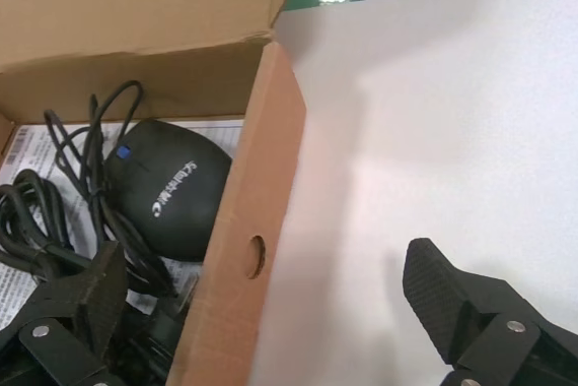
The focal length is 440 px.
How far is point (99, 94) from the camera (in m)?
0.247
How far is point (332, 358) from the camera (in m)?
0.173
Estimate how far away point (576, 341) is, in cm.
9.5
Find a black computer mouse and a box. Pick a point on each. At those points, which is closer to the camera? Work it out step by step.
Black computer mouse: pixel (164, 165), depth ≈ 19.2 cm
Box: pixel (46, 41), depth ≈ 23.9 cm
Depths: 19.2 < 23.9
Answer: black computer mouse
